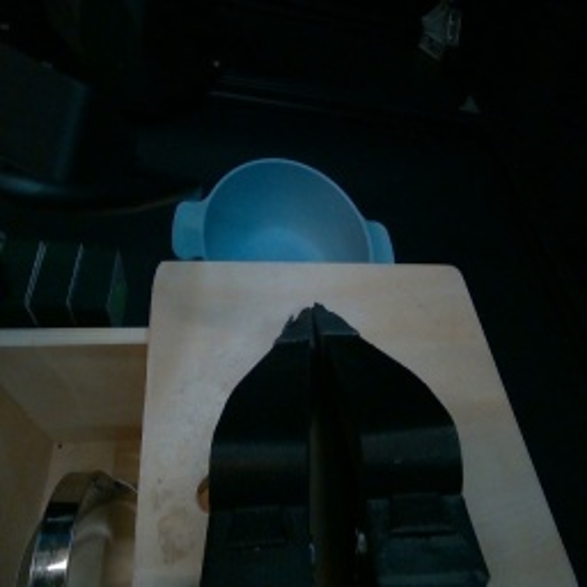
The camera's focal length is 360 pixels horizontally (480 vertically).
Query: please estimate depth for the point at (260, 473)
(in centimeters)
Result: 7.0 cm.
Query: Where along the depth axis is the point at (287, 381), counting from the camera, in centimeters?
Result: 9.2 cm.
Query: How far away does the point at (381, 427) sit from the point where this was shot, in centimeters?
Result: 7.4 cm.
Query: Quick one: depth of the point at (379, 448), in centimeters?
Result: 7.1 cm.
